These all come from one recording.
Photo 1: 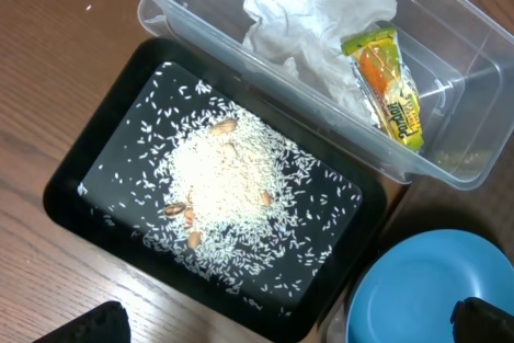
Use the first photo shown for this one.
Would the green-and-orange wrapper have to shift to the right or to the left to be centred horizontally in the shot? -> left
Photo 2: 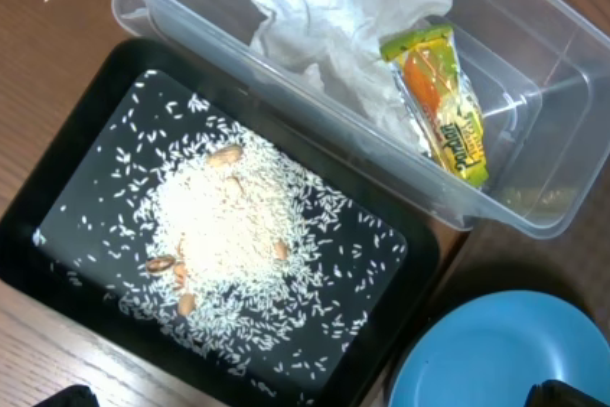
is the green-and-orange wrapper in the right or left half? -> right
